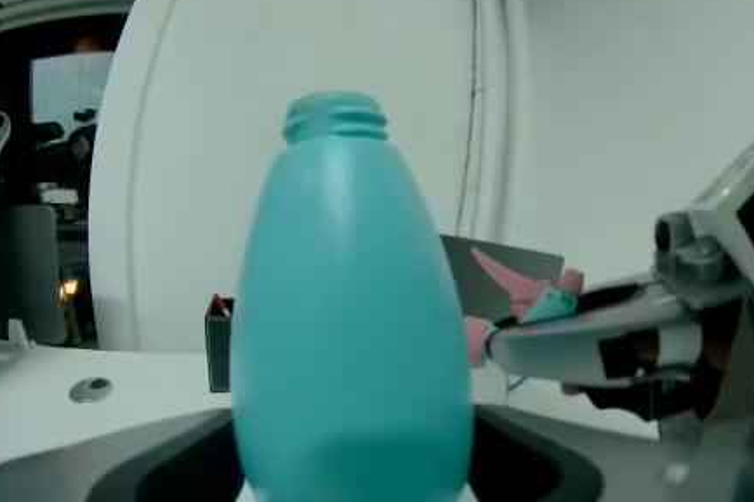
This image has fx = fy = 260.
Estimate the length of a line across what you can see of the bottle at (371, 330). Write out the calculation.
Real size ≈ 7.3 cm
Endpoints: (232, 340), (463, 325)
Size in pixels = √((463 − 232)² + (340 − 325)²) = 231 px
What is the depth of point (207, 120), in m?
0.502
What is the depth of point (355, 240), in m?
0.067
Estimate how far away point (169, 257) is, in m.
0.538
